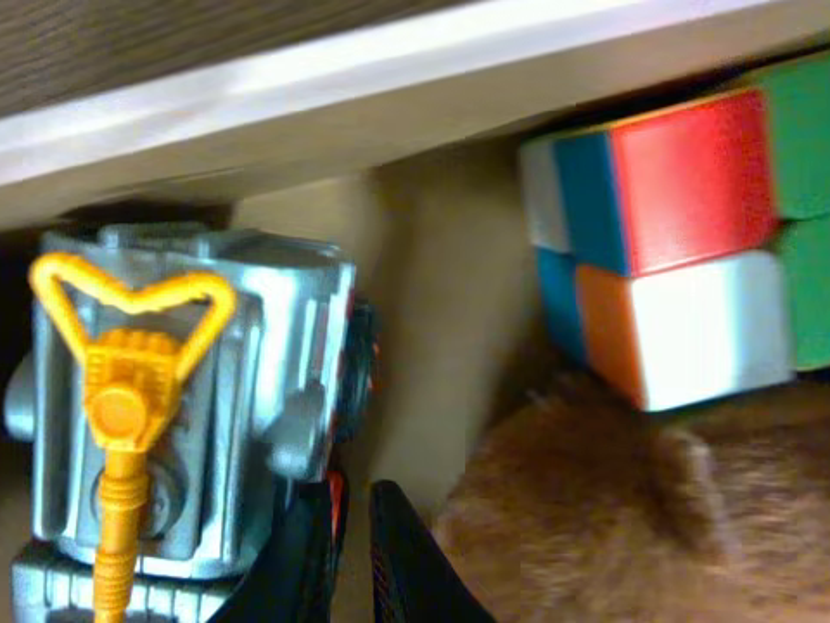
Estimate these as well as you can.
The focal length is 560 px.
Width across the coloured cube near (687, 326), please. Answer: My estimate is 2.3 cm.
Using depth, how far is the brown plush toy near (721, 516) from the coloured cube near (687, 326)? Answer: About 3.0 cm, straight-line.
